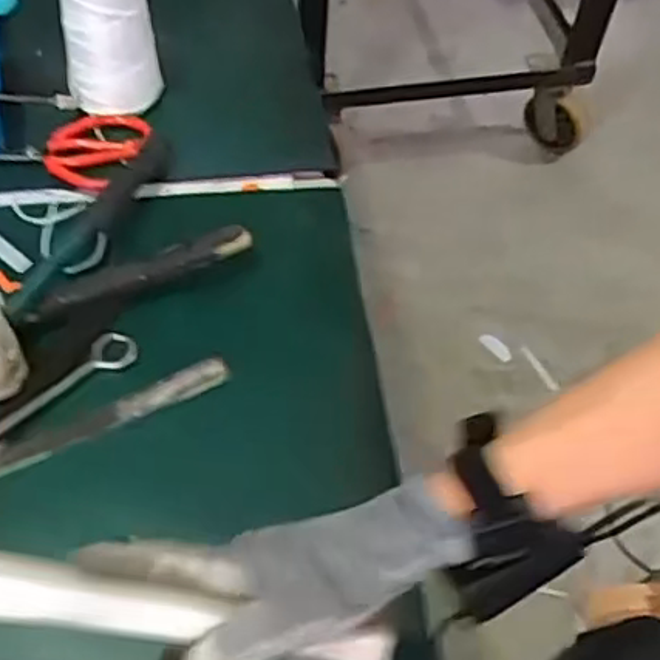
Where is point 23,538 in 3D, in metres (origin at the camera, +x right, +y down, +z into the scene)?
(-0.217, 0.148, 0.602)

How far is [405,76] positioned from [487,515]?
1829mm

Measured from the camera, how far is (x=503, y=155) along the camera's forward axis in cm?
183.9

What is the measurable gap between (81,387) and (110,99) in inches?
12.04

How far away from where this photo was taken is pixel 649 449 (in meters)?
0.389

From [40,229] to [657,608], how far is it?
617 mm

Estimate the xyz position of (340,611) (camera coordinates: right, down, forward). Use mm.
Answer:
(5, 128, 394)

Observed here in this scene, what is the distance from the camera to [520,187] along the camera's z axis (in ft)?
5.960

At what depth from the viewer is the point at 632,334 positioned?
1.737m

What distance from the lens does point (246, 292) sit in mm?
705

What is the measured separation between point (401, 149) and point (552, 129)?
1.004 feet

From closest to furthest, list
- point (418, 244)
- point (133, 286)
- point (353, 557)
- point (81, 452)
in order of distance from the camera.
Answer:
point (353, 557)
point (81, 452)
point (133, 286)
point (418, 244)

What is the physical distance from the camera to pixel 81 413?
0.638 meters

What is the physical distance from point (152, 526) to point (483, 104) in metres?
1.476

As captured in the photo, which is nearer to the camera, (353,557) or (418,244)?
(353,557)

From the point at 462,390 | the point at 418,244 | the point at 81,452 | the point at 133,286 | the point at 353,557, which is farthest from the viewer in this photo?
the point at 418,244

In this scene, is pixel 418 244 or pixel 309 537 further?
pixel 418 244

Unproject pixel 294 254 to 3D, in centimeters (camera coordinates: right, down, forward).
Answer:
(-3.0, -6.2, 72.6)

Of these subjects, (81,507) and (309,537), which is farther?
(81,507)

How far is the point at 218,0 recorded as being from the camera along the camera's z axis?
2.912 feet

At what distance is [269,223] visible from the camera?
733 millimetres

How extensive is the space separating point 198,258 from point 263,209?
0.267 feet

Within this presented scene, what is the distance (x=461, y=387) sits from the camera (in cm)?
155.0
